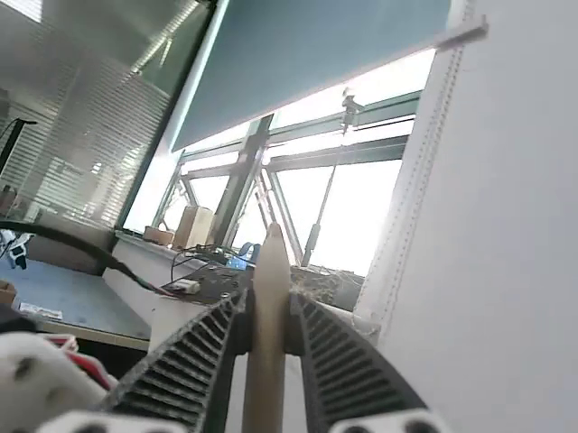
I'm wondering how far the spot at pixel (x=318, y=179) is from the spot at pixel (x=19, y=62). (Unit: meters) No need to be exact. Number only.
2.0
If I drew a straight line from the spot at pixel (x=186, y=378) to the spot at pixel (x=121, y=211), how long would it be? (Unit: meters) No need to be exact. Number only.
2.7
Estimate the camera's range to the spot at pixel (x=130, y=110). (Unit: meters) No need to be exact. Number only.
2.6
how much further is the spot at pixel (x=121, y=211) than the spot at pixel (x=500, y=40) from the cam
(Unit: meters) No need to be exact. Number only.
1.9
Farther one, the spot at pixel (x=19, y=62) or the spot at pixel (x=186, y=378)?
spot at pixel (x=19, y=62)
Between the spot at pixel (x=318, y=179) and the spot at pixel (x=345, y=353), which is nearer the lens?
spot at pixel (x=345, y=353)
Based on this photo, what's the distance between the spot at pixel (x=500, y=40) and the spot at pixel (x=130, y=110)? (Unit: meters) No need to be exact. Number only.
2.4
